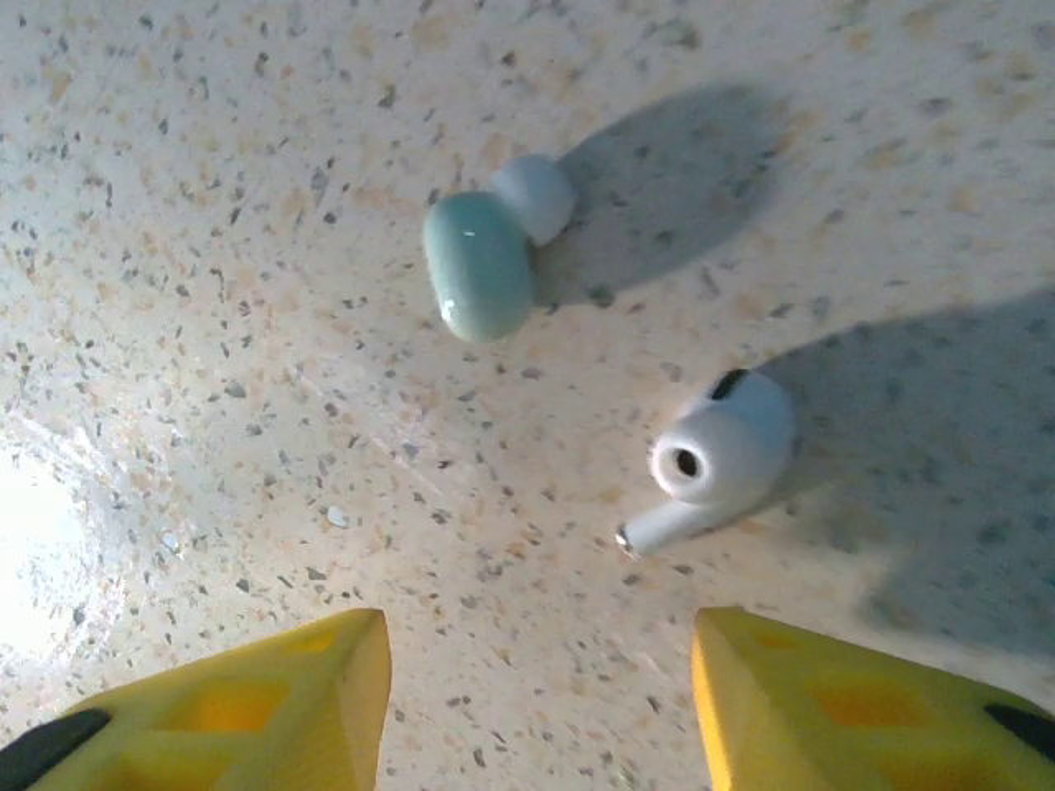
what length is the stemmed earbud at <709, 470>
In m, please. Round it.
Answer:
0.03m.
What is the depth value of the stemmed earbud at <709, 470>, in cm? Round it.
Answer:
9cm.
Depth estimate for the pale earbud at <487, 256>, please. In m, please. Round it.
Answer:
0.09m.
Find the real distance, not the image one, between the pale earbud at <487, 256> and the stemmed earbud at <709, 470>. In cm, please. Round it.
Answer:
4cm.
